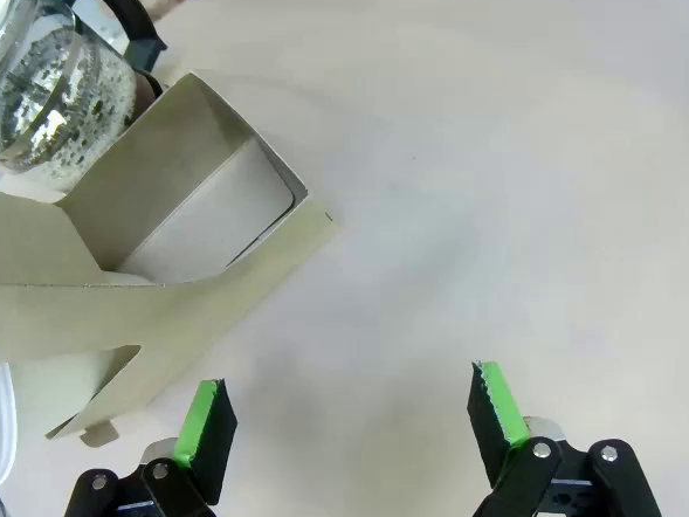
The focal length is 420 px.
Input: How far does the spot at pixel x=503, y=204 lie from the point of view of this shot in inches? Tell me briefly.
Output: 9.4 in, roughly.
Input: How far does the spot at pixel x=467, y=392 lie from the point of view of this shot in inches? Tell me briefly.
Output: 9.1 in, roughly.
Input: How far does the spot at pixel x=379, y=369 lie from the point of view of this shot in inches? Tell me briefly.
Output: 9.4 in, roughly.
Input: How far does the spot at pixel x=197, y=151 lie from the point of view of this shot in inches? Tell me briefly.
Output: 9.6 in, roughly.
